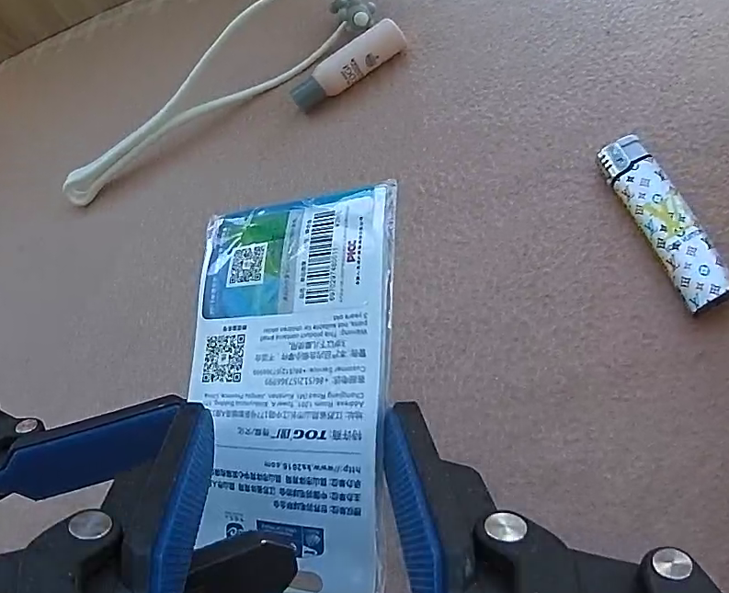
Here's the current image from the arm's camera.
the surface at (660, 509) distance to camera: 16.9 cm
the surface at (4, 96) camera range: 52.2 cm
farther object (the surface at (387, 473) | the surface at (78, 231)): the surface at (78, 231)
more remote of the surface at (627, 573) and the surface at (156, 214): the surface at (156, 214)
the surface at (341, 449) camera depth: 12.7 cm
Euclidean the surface at (627, 573)–the surface at (387, 473): 5.3 cm
